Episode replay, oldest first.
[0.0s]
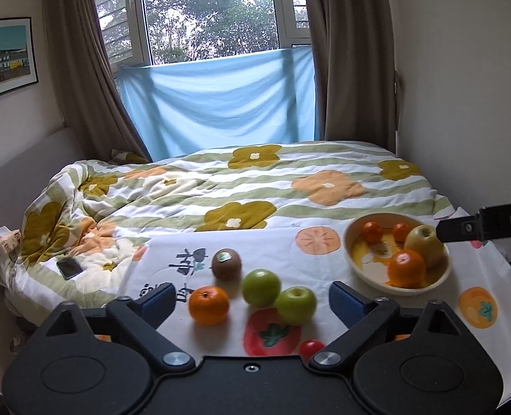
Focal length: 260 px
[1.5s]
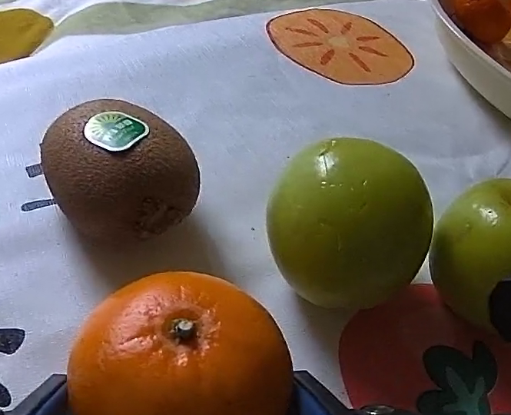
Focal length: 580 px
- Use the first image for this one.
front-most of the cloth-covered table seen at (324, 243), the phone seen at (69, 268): The cloth-covered table.
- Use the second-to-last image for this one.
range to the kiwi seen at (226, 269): 14.8 inches.
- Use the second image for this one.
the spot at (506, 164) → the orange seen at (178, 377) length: 8.4 inches.
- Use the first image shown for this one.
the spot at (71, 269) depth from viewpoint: 28.1 inches.
